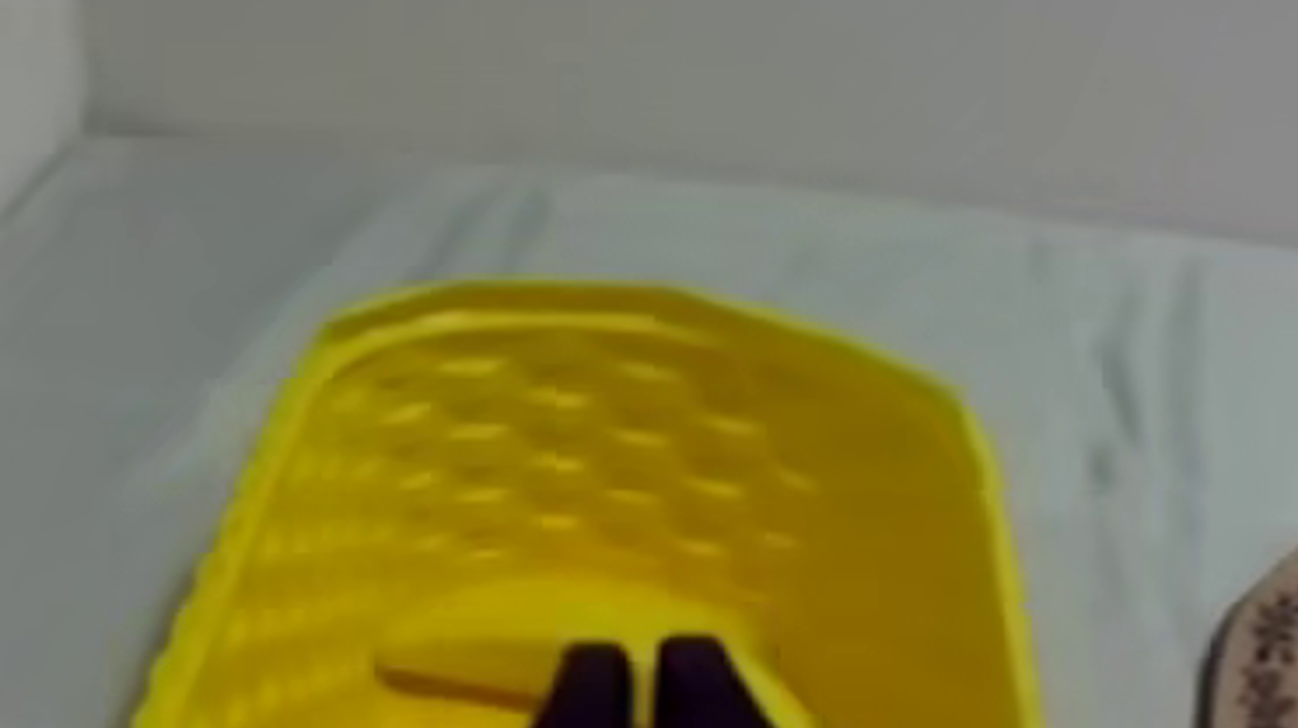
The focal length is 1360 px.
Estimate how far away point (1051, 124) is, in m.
0.704
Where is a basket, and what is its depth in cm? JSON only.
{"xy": [593, 582], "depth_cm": 44.2}
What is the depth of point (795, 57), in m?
0.701
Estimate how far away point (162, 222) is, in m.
0.668
